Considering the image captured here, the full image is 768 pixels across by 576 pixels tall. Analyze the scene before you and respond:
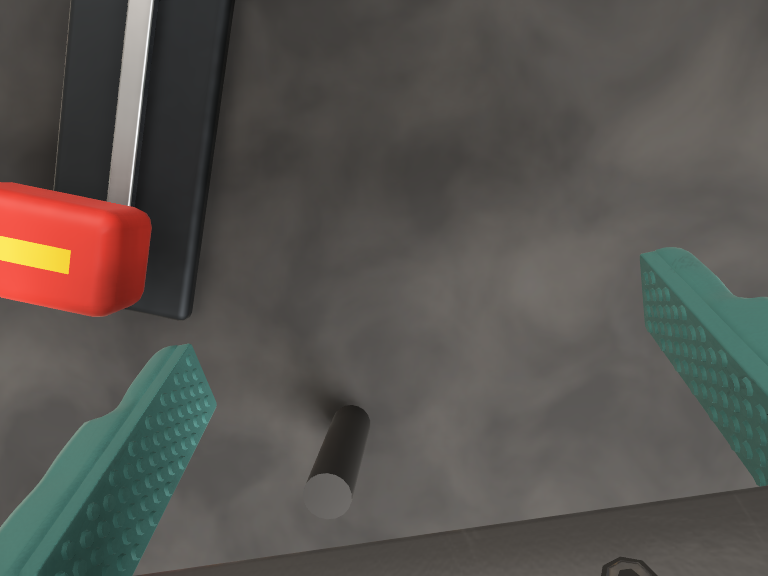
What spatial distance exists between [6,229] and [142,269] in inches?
1.30

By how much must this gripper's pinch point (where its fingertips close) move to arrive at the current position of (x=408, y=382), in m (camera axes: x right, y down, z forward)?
(0.001, 0.021, 0.055)

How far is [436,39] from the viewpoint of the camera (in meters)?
0.19

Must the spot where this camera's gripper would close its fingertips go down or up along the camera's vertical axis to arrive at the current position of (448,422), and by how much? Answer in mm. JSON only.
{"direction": "down", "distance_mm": 34}

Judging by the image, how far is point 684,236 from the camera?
0.630ft

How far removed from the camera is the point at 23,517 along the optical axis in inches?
4.11

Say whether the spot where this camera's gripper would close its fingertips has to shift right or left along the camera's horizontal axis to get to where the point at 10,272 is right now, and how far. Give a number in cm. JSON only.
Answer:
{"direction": "left", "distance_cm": 10.0}

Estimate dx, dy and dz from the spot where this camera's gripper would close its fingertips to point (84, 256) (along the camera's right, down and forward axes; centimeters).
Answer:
(-8.1, -1.9, -0.2)

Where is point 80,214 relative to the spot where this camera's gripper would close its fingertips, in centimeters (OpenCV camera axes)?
(-8.1, -3.0, -0.3)

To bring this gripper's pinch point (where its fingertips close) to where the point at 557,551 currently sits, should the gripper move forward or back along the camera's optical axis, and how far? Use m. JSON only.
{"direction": "back", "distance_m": 0.094}

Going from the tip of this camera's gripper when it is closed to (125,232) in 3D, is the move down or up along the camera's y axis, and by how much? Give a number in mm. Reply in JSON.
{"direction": "up", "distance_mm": 26}

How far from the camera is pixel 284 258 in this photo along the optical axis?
0.20 meters

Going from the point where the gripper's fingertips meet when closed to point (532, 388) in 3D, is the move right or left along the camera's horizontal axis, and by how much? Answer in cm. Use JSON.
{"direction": "right", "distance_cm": 4.3}

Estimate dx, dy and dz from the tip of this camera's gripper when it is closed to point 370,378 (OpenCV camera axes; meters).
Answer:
(-0.012, 0.019, 0.056)

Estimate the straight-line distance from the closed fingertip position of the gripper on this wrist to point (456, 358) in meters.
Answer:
0.06

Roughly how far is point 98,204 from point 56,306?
2.8cm

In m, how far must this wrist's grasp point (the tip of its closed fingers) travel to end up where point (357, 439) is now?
0.05

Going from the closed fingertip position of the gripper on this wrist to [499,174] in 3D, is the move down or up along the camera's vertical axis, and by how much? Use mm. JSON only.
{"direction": "up", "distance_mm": 48}

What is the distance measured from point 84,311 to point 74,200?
1.14 inches

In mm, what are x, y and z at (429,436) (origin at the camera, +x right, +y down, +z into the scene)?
(16, 51, 210)
